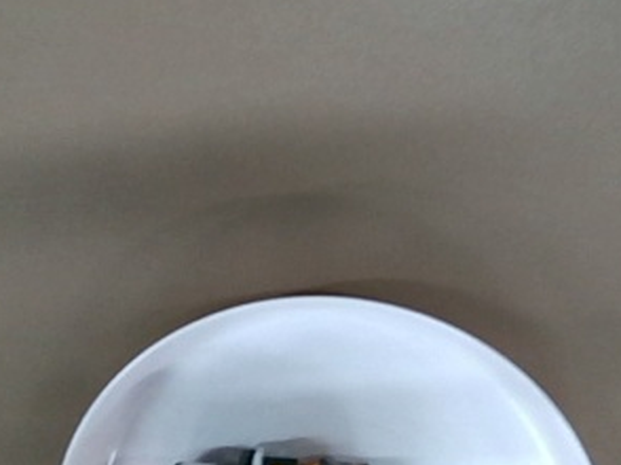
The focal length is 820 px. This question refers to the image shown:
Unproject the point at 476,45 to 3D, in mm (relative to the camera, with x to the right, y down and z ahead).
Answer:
(50, -56, 246)

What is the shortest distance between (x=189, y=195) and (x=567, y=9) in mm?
130

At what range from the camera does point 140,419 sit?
27.8 cm

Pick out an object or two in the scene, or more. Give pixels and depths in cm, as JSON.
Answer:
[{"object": "plate", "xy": [123, 459], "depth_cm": 28.2}]

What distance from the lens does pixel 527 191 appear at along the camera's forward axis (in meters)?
0.254

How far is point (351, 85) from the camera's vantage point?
25.3cm

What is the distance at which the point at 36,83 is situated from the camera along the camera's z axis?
0.263 metres

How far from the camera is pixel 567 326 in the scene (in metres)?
0.262

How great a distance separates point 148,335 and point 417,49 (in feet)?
0.422

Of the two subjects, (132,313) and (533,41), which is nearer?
(533,41)

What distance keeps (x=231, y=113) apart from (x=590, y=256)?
0.122 metres

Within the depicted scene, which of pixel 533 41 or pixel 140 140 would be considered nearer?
pixel 533 41

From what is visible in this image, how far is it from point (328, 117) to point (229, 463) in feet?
0.394

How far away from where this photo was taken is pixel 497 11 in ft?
0.797

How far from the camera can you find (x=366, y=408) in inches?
10.63

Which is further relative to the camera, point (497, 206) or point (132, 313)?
point (132, 313)

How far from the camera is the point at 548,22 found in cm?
24.2

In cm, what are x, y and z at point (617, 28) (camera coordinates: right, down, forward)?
(9.2, -6.1, 24.0)
